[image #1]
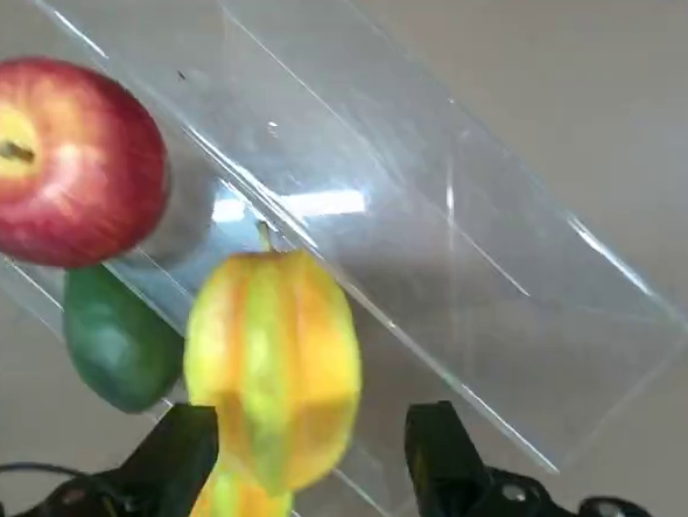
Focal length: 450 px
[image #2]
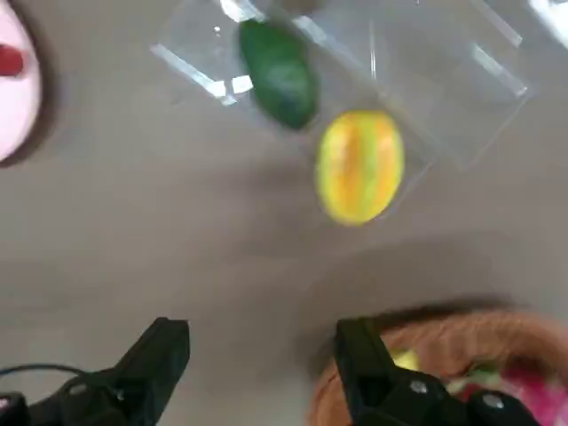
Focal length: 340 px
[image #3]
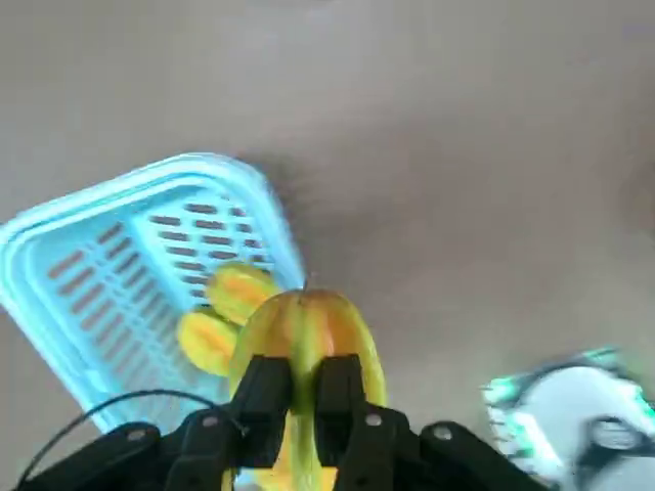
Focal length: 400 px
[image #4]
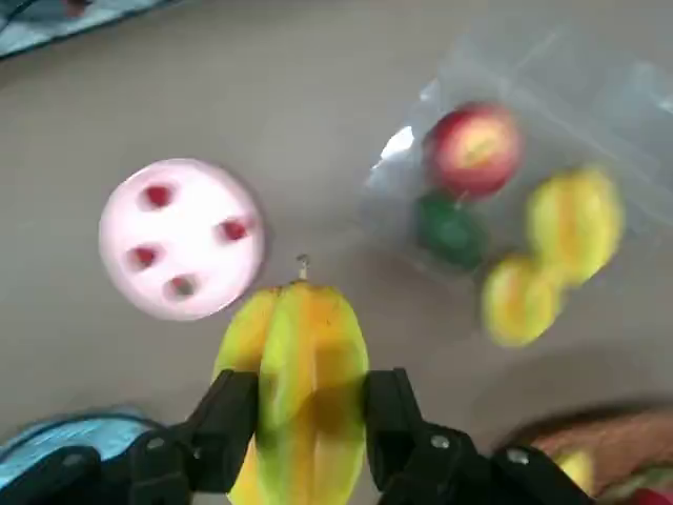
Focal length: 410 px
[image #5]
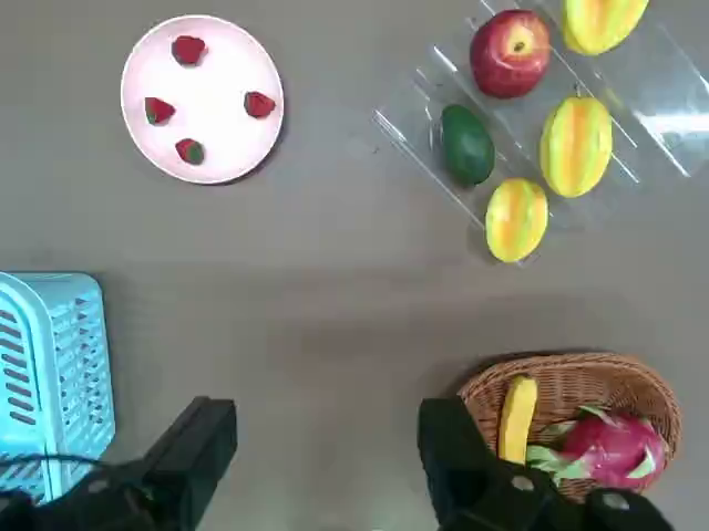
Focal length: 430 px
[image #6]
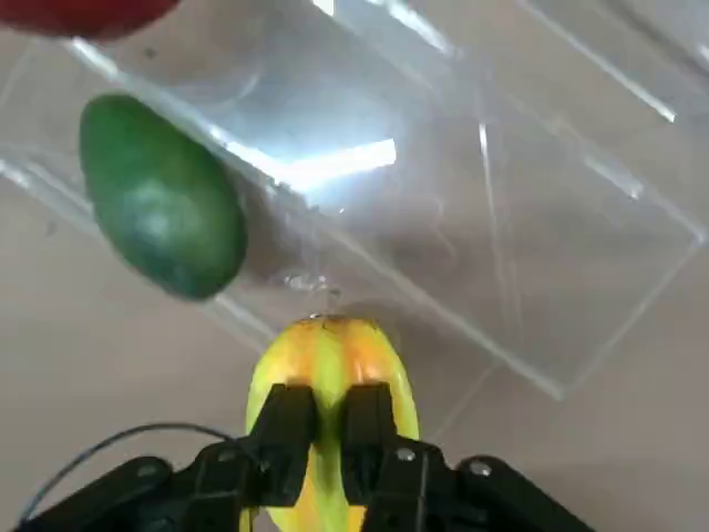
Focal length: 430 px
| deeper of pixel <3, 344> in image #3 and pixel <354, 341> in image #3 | Pixel <3, 344> in image #3. |
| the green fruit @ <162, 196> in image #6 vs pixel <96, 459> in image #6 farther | Pixel <96, 459> in image #6. |
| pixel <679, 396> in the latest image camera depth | 10 inches. |
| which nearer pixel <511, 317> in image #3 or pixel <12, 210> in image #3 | Pixel <12, 210> in image #3. |
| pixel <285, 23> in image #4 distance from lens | 18 inches. |
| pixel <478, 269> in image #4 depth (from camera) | 20 inches. |
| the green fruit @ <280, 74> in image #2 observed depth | 11 inches. |
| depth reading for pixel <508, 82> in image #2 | 14 inches. |
